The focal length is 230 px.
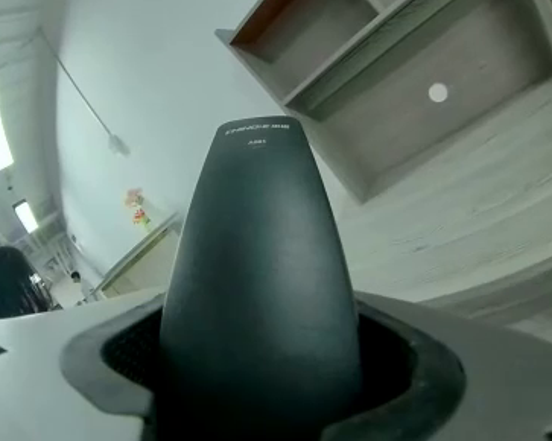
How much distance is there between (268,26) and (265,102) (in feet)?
0.780

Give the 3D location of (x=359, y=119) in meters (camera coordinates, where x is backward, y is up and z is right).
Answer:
(-0.590, 0.279, 0.242)

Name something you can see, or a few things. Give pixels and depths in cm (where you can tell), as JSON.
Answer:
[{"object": "table", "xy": [540, 164]}, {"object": "black telephone handset", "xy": [259, 256], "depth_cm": 9.0}]

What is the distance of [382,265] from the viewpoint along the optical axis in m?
0.399

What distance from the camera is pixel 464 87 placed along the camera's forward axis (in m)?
0.430

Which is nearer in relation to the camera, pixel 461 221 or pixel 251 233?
pixel 251 233

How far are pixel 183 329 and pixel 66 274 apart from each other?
688.3 cm

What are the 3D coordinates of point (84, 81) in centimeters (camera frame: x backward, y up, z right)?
(-97.7, 81.2, -119.4)

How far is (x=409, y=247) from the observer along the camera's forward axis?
1.249ft

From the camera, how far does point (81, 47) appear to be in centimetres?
82.6

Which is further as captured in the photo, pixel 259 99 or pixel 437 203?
pixel 259 99

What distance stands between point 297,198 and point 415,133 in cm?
63.0

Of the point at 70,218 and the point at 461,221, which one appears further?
the point at 70,218

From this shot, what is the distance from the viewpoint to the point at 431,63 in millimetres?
429

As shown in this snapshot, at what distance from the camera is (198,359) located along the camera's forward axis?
2.80 inches

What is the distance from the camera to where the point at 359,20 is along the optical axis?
1.400 ft

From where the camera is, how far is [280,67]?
57.6 centimetres

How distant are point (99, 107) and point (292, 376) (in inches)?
63.83
